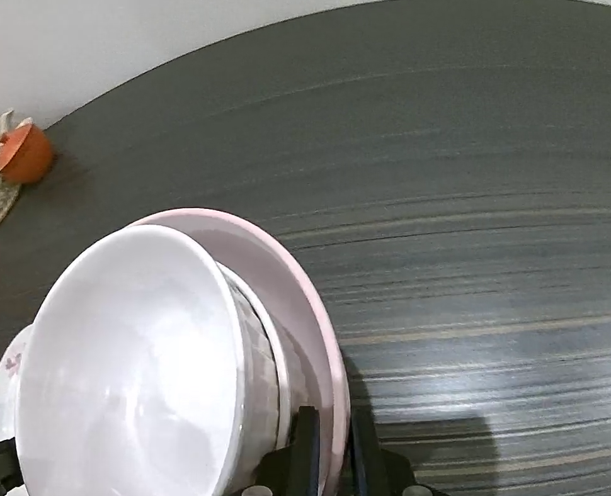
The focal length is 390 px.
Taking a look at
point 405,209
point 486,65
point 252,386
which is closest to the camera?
point 252,386

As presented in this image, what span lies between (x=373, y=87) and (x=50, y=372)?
0.296 metres

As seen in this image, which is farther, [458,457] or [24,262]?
[24,262]

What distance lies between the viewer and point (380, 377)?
0.199 meters

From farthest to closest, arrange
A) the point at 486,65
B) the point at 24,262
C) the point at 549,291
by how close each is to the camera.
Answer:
the point at 24,262
the point at 486,65
the point at 549,291

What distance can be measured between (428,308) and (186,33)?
0.423 meters

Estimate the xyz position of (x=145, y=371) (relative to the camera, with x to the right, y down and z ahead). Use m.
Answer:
(-0.066, 0.047, 0.143)

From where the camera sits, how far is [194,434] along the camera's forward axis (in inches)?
5.15

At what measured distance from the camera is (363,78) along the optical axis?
1.018 feet

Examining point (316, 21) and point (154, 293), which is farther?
point (316, 21)

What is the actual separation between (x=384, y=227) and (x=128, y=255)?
0.158 meters

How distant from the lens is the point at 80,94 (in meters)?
0.470

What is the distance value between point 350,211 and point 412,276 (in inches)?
2.40

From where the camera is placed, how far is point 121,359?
0.143 m

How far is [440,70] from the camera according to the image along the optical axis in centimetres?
29.2

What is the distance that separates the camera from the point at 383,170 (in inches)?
10.24

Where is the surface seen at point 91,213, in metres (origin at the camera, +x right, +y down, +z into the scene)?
(-0.216, -0.043, 0.352)

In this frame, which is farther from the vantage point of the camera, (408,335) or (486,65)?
(486,65)

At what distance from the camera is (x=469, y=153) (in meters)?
0.247

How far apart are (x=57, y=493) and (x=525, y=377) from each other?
0.227m

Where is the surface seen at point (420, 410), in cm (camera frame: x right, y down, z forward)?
(6.0, 8.4, 18.5)

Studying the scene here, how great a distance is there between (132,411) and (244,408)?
83mm

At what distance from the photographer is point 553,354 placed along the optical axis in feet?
0.573
